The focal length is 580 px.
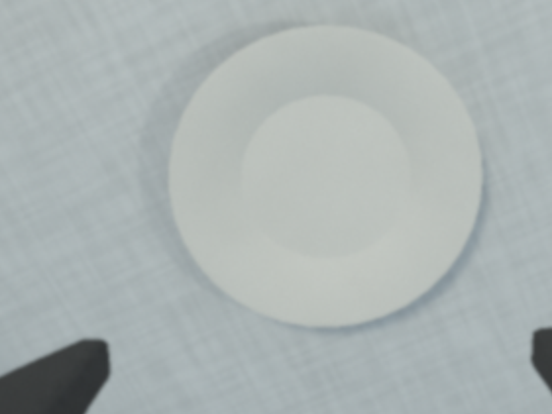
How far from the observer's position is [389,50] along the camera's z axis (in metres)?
0.258

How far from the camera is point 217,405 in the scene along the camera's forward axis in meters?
0.341

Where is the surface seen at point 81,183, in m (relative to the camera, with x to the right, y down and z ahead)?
(-0.098, -0.013, 0.304)

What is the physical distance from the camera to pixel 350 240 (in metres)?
0.300

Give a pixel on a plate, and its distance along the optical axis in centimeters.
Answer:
(325, 175), 29.0 centimeters

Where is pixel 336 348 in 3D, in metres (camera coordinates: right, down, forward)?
(0.034, 0.077, 0.325)

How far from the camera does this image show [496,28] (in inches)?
10.43

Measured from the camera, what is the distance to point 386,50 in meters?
0.258

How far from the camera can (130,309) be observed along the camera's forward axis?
325 mm

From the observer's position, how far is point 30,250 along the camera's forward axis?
1.041 feet

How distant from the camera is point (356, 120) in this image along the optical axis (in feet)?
0.918
